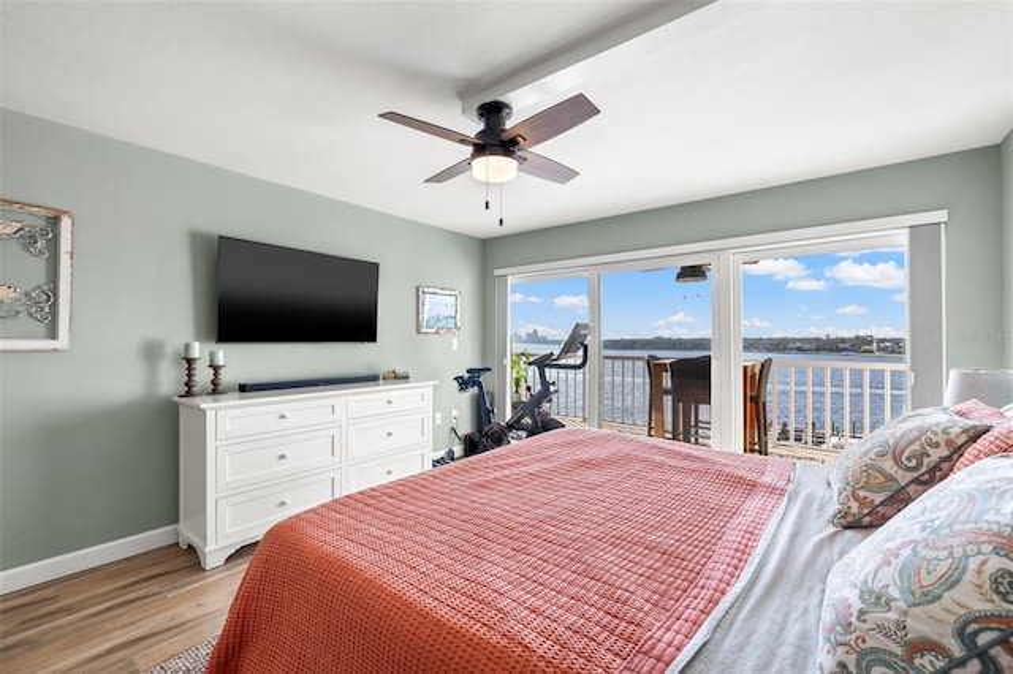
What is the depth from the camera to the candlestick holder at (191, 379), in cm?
271.7
